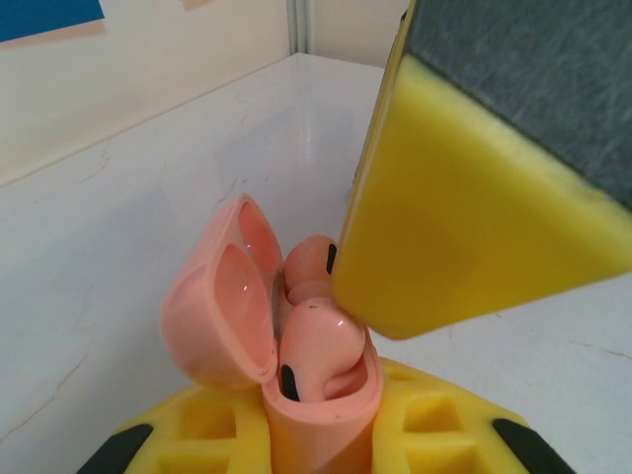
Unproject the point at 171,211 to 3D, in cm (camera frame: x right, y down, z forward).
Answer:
(-14.7, -2.3, 39.2)

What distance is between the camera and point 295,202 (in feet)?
1.30

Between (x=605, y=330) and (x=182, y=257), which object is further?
(x=182, y=257)

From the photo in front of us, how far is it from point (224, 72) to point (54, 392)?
1.911 feet

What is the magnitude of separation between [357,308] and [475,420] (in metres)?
0.03

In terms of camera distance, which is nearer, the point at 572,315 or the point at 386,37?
the point at 572,315

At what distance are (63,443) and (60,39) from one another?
454 millimetres

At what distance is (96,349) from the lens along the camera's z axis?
0.27 m

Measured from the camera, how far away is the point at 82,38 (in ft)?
1.57

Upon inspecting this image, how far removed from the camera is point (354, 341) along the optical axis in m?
0.07

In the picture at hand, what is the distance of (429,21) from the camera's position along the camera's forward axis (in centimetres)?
4.4

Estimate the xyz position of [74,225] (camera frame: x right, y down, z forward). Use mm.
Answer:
(-239, -9, 379)

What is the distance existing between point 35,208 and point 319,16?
633 mm

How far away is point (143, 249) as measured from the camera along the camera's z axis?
0.35 m

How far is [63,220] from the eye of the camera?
385 mm

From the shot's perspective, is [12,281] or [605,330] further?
[12,281]

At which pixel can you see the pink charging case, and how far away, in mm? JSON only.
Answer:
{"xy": [316, 416], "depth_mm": 62}

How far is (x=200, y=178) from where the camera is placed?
17.19 inches
